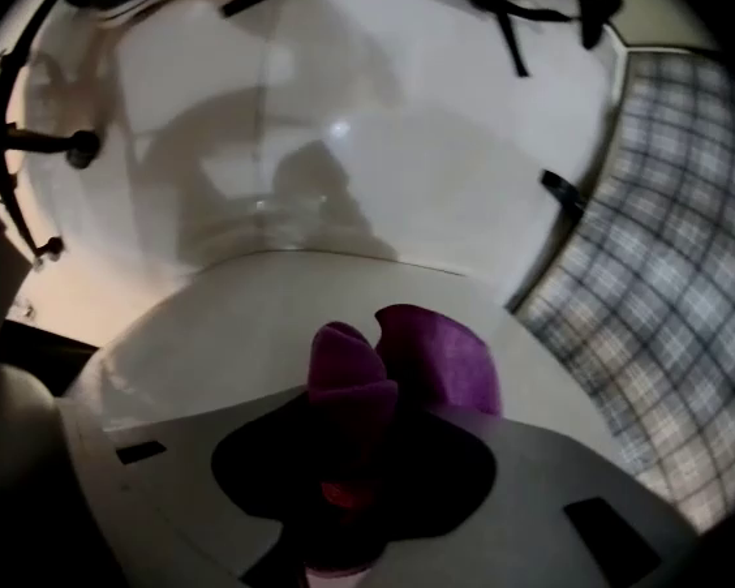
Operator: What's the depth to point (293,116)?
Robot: Depth: 19.0 centimeters.
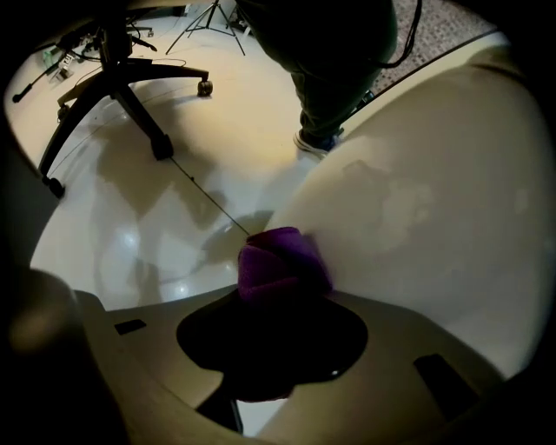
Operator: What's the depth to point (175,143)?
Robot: Depth: 28.5 centimeters.
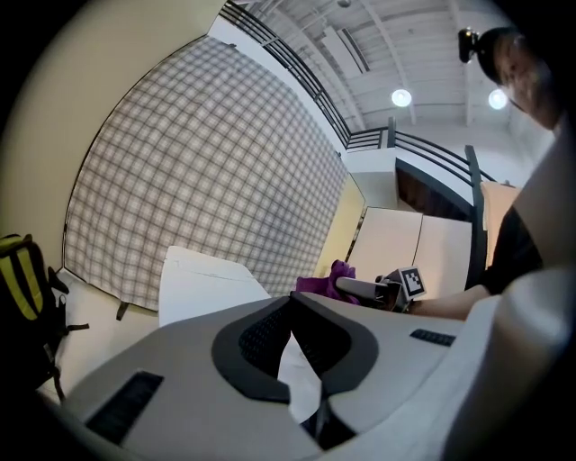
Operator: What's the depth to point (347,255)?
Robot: Depth: 201.2 centimeters.
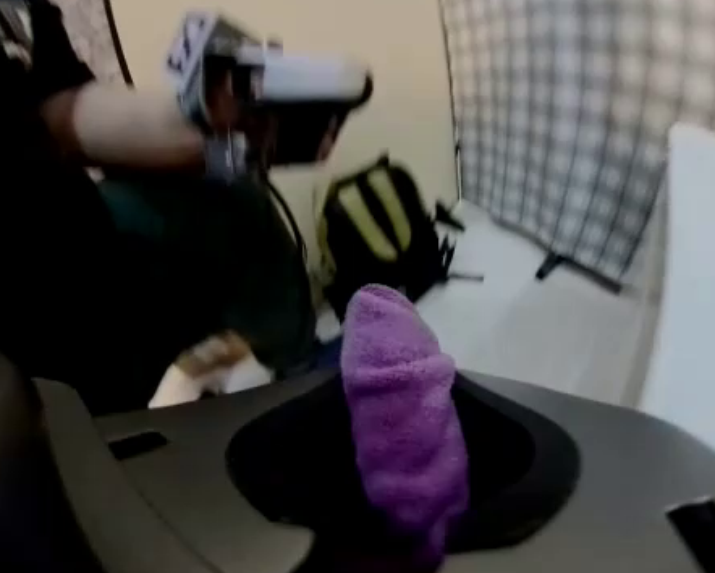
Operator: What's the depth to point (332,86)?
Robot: Depth: 13.5 centimeters.
